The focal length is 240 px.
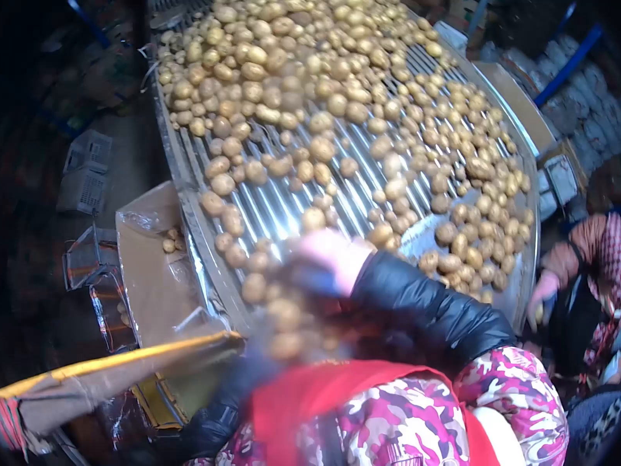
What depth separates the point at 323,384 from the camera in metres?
0.235

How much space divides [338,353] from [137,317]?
0.555 meters

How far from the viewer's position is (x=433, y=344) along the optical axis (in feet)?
0.958

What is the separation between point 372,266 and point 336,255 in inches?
2.07

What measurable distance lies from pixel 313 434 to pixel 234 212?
1.444ft

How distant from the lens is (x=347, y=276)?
33.1 centimetres

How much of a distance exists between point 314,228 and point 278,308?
178 millimetres

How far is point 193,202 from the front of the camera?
50.2cm

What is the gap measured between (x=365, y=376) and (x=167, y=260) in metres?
0.789

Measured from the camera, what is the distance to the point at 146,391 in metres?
0.622

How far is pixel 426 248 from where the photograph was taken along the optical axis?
20.65 inches

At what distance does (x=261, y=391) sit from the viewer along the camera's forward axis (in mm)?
265

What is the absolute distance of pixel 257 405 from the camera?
0.232m

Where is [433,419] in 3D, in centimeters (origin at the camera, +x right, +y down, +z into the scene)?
(10.3, 15.2, 13.1)

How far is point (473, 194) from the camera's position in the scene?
53.2cm

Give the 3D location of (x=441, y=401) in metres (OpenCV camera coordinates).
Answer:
(0.122, 0.154, 0.155)

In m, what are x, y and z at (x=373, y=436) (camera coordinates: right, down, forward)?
(0.051, 0.160, 0.132)
